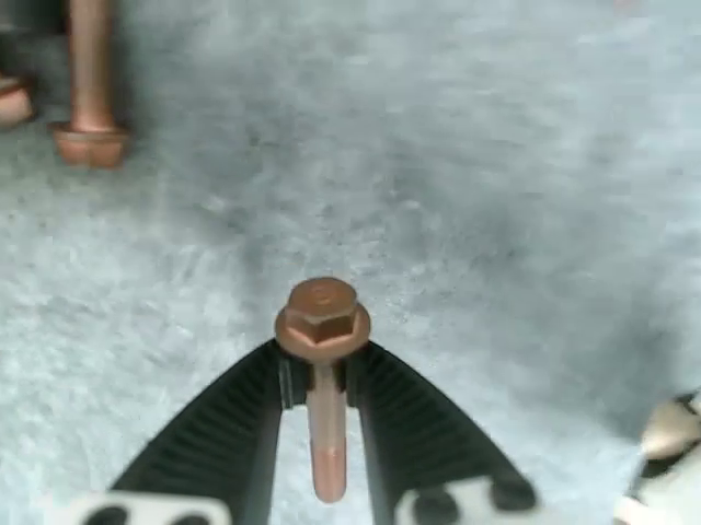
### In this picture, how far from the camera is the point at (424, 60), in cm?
13.3cm

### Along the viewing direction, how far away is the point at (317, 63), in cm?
13.0cm

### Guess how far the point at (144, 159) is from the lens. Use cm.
13.7cm

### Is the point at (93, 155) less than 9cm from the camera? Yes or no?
no

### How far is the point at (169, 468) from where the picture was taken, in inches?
3.3in

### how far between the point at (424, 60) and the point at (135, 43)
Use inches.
2.9in

